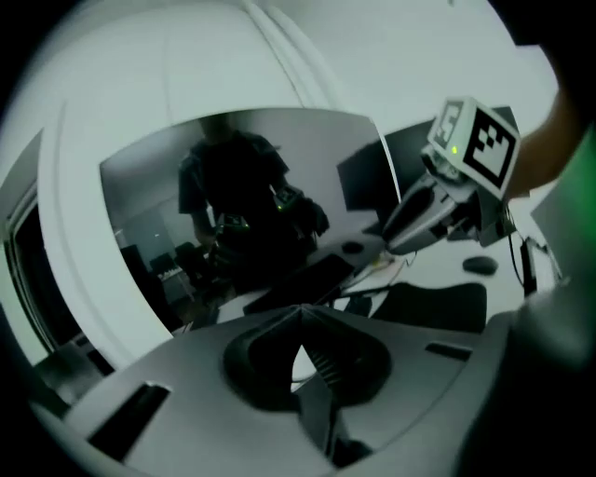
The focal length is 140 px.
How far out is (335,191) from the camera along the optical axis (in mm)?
255

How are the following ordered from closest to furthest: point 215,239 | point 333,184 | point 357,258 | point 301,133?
point 215,239, point 301,133, point 333,184, point 357,258

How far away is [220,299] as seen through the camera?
0.17 metres

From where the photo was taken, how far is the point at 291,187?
211 millimetres

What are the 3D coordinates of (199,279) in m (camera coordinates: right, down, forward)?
(-0.128, 0.052, 0.155)

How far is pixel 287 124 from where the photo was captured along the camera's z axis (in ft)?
0.65

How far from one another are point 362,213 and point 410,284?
0.799 ft

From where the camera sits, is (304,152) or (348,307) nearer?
(304,152)

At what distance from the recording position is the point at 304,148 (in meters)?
0.22

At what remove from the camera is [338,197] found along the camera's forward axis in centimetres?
25.9

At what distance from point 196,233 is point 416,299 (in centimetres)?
45.5

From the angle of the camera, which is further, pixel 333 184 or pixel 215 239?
pixel 333 184

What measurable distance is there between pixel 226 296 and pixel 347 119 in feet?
1.43

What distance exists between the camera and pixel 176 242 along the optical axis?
0.458 ft

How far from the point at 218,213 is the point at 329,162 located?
21.2 centimetres

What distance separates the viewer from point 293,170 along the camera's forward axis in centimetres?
21.0

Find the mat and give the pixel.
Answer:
(439, 304)

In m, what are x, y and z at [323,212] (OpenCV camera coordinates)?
(0.043, -0.046, 0.243)
